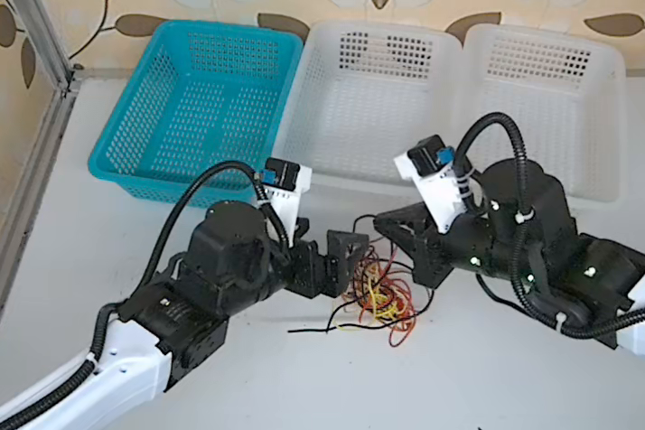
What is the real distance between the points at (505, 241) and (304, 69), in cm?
59.2
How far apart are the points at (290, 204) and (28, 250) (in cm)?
51.9
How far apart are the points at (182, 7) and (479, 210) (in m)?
0.743
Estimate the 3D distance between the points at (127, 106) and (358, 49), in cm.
40.7
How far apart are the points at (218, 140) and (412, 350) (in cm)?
51.3
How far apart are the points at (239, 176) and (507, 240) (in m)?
0.290
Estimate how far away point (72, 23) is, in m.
1.187
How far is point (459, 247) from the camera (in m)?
0.658
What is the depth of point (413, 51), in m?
1.170
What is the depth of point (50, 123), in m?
1.223
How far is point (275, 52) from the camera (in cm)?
116.5
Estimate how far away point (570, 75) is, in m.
1.165
